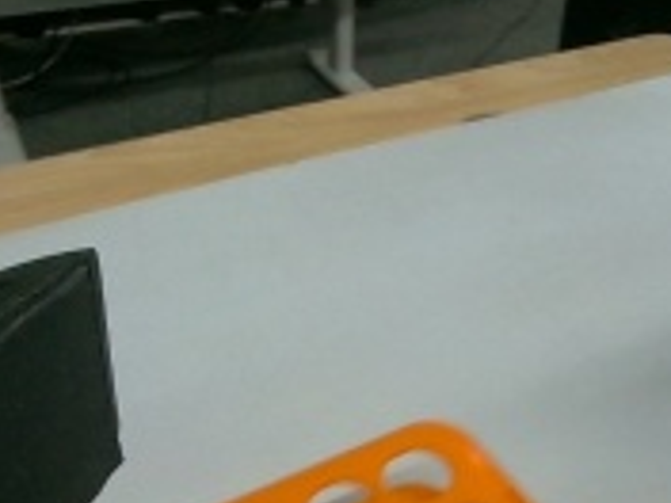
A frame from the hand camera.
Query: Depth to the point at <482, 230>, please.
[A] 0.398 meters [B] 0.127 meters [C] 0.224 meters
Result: [A]
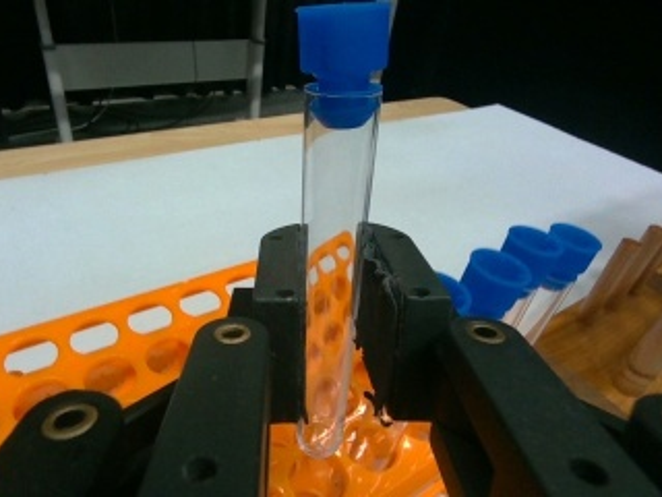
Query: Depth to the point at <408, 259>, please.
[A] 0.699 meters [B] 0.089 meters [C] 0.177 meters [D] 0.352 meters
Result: [B]
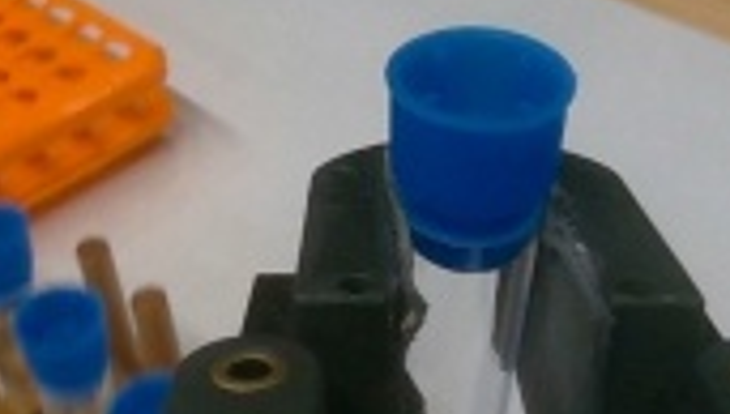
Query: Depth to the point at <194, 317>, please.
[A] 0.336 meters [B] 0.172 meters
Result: [A]
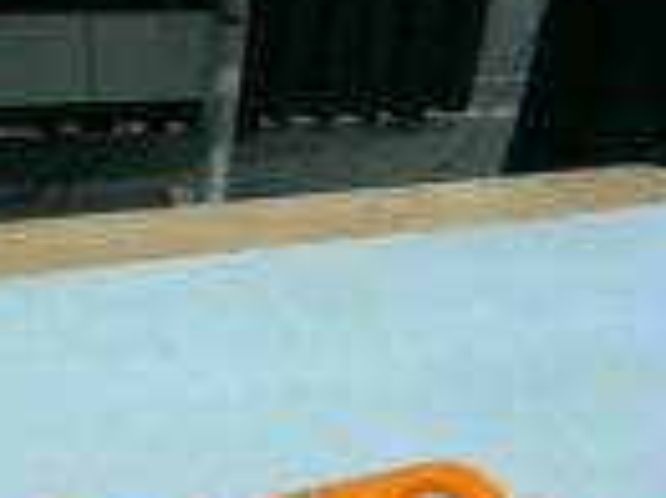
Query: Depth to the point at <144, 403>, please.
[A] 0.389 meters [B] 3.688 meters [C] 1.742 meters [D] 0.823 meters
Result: [A]
